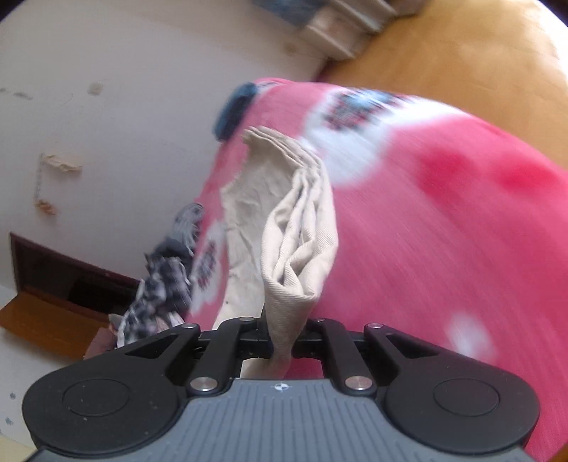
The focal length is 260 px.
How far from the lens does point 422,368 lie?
0.061m

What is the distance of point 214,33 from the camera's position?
1.195m

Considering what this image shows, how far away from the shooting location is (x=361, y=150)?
0.230 m

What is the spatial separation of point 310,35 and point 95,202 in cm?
180.4

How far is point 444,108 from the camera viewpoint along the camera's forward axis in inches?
7.14

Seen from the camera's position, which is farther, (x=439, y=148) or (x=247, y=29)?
(x=247, y=29)

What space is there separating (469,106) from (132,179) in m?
1.885

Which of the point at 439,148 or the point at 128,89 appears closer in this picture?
the point at 439,148

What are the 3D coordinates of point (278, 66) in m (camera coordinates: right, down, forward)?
(-0.016, -1.152, 1.445)

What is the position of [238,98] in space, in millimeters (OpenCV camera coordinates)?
(-135, -454, 737)

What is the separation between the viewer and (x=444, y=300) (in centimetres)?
13.1

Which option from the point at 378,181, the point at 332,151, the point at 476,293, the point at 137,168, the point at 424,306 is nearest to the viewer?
the point at 476,293

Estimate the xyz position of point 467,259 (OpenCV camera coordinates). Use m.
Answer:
(0.108, 0.009, 0.127)

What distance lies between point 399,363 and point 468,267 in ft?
0.320

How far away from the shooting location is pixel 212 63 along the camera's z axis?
1.316 m

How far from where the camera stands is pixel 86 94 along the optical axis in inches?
44.27

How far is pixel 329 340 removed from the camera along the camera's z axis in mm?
83

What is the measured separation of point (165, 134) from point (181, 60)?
1.622 feet

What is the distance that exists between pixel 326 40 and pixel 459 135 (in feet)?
5.008

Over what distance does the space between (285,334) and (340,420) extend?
0.048m

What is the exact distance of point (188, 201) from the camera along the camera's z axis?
1.802 meters

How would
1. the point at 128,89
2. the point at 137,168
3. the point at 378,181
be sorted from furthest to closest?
the point at 137,168
the point at 128,89
the point at 378,181

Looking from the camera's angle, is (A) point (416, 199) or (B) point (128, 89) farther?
(B) point (128, 89)
